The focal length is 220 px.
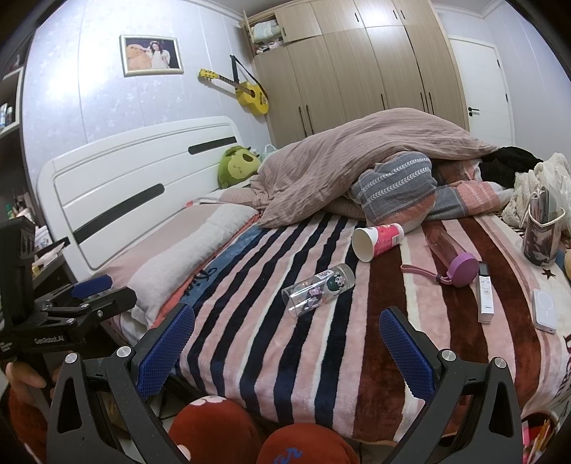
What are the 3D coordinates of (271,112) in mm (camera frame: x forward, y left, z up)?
(2114, 146, 1444)

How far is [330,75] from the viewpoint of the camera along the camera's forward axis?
1691 mm

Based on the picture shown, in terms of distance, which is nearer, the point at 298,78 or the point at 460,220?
the point at 460,220

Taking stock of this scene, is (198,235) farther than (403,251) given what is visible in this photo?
Yes

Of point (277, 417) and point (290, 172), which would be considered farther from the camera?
point (290, 172)

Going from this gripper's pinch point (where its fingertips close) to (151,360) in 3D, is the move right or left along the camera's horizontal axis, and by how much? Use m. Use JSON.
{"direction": "left", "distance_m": 0.056}

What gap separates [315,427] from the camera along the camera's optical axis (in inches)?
9.99

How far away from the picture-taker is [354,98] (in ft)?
5.716

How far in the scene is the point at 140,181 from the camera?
33.19 inches

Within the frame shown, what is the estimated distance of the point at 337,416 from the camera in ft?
0.819

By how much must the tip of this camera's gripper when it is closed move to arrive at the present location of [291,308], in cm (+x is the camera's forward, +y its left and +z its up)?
(28.2, -1.1, -8.9)

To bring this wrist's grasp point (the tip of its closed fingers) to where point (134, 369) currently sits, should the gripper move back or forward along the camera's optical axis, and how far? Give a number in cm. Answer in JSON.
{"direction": "back", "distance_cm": 6.9}

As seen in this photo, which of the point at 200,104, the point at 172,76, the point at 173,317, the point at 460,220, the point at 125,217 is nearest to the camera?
the point at 173,317

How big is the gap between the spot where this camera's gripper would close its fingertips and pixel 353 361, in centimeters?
24.4

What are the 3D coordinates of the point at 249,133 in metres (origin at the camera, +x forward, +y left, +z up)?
(1.930, 0.341, 1.072)

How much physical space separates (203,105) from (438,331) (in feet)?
6.042

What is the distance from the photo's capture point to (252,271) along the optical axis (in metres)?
0.579

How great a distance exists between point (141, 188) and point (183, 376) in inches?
33.43

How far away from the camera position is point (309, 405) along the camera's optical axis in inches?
10.65

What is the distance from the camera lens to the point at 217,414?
0.874 ft

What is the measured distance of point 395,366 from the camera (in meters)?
0.261

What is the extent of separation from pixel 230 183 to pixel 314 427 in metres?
1.315

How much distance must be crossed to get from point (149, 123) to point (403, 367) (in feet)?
4.788

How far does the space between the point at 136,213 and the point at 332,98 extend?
2.021 m

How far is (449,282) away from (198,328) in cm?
53.5

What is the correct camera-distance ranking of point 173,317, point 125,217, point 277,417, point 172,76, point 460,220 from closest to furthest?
point 173,317 → point 277,417 → point 460,220 → point 125,217 → point 172,76

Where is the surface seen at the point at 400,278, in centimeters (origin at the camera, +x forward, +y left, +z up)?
(41.1, -24.3, -7.3)
